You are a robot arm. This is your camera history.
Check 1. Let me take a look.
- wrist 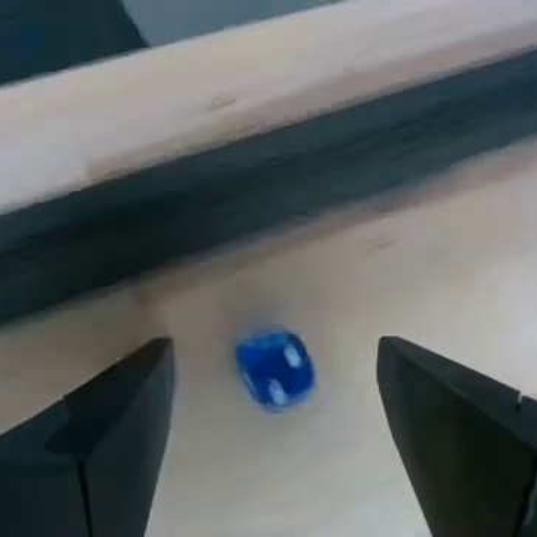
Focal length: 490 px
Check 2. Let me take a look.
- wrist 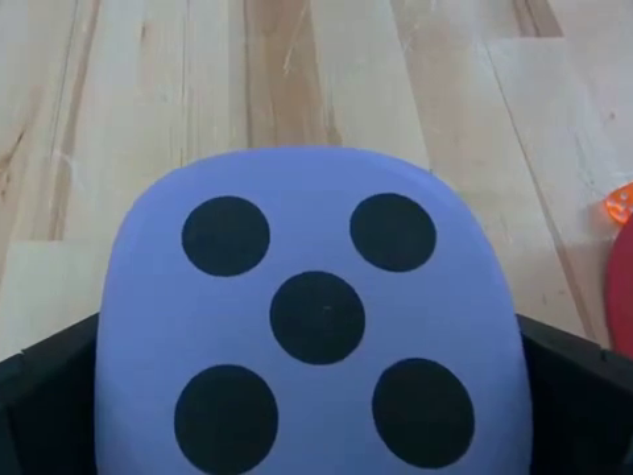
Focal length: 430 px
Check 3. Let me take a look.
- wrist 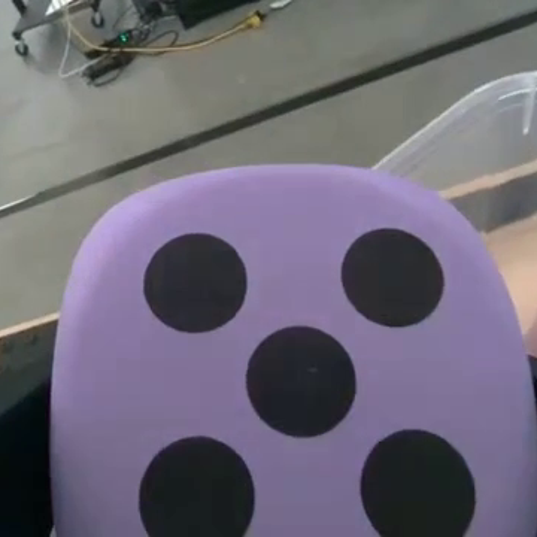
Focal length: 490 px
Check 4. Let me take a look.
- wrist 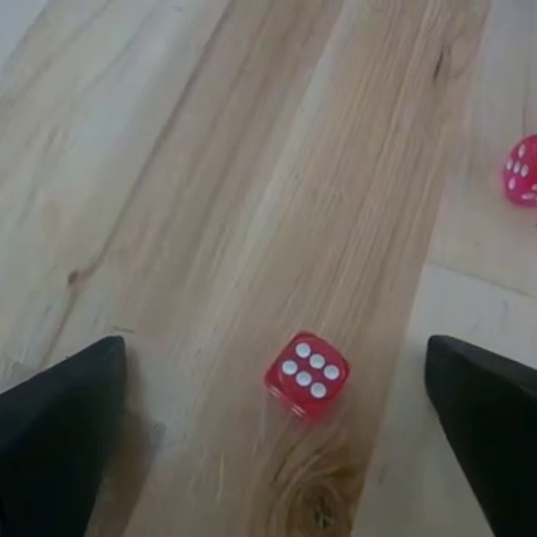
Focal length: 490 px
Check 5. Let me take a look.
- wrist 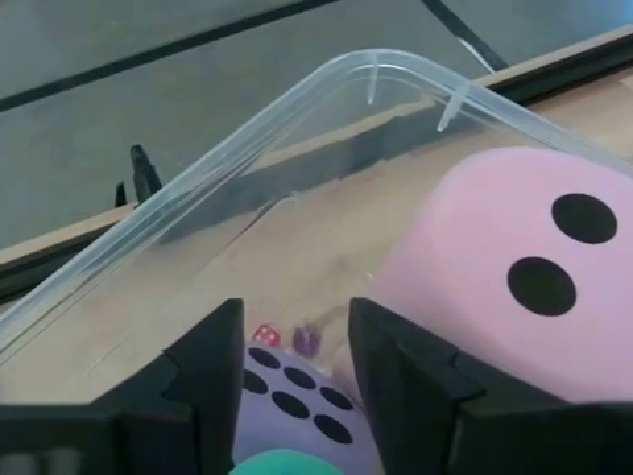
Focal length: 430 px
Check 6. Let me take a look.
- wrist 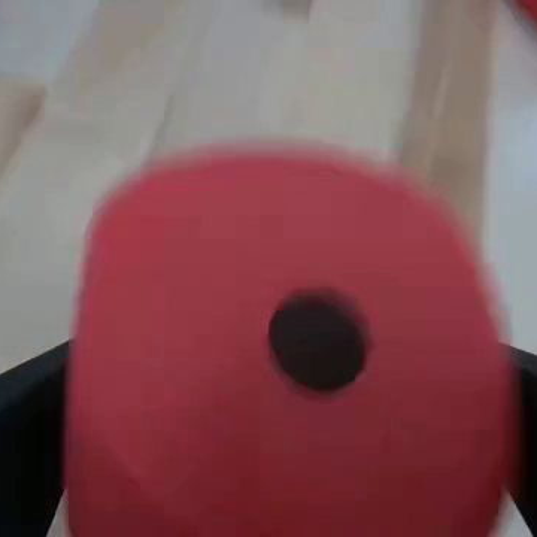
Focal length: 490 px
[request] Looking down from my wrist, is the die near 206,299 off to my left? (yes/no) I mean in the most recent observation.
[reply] yes
